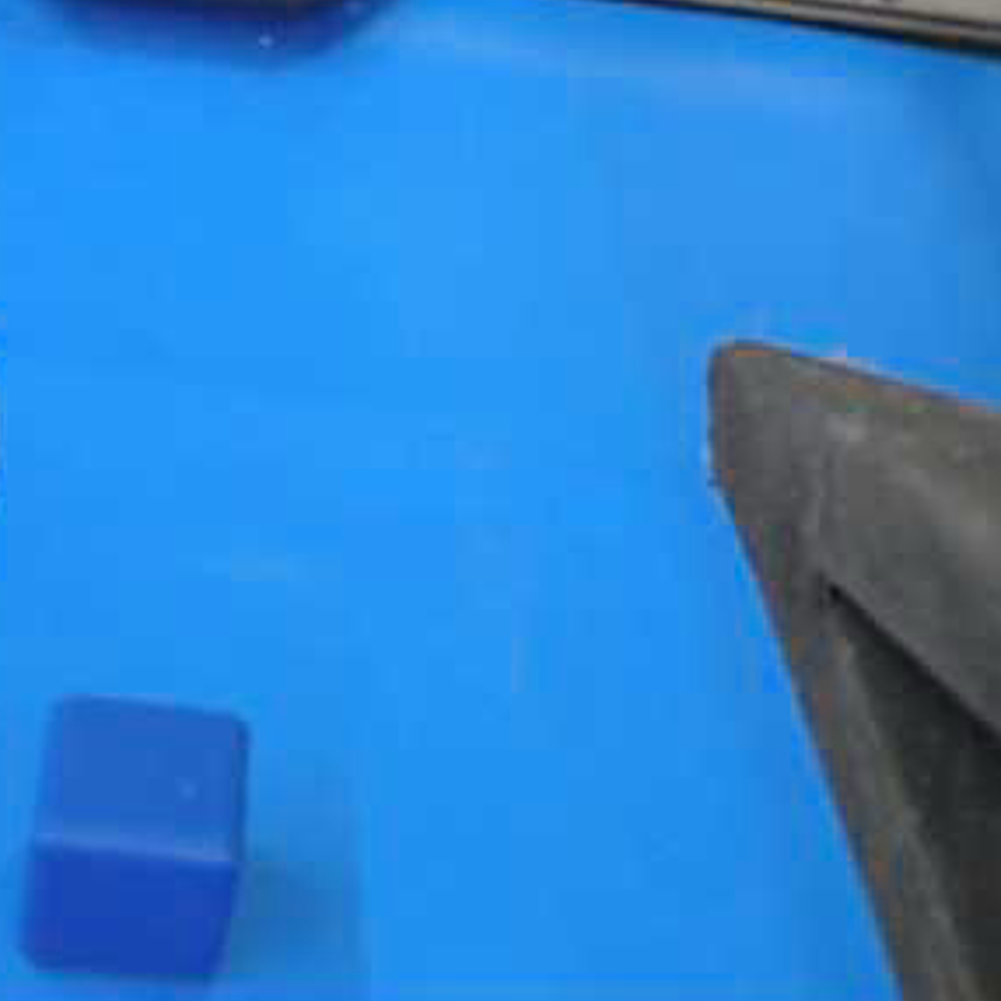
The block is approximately 3.8cm in width.
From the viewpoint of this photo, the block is 40.8cm away.
